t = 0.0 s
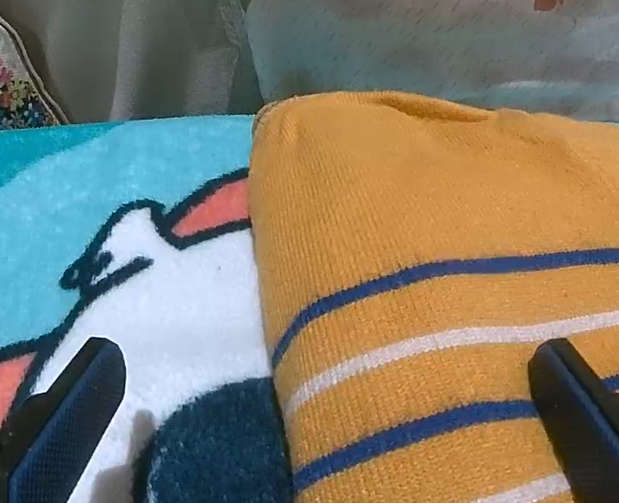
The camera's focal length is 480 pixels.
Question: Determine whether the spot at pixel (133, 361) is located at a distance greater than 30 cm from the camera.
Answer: Nope

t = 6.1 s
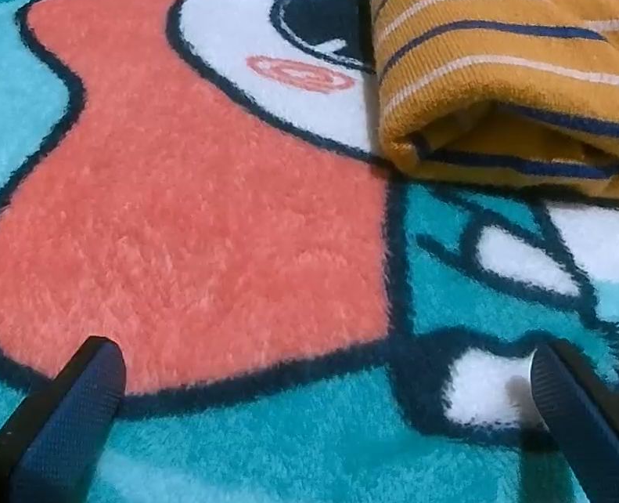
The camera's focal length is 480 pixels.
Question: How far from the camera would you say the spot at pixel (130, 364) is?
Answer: Around 11.5 cm

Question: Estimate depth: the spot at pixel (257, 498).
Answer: Around 10.0 cm

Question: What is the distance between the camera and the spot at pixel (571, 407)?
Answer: Around 8.9 cm

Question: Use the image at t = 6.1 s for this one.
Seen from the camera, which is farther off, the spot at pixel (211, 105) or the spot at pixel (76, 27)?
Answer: The spot at pixel (76, 27)

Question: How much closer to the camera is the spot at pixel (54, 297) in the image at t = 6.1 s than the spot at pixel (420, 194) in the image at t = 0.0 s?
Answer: 2.5 cm

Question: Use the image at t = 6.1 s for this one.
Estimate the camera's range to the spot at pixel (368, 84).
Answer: Around 20.3 cm

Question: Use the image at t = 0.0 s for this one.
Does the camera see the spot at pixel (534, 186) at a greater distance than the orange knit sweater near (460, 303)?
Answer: Yep

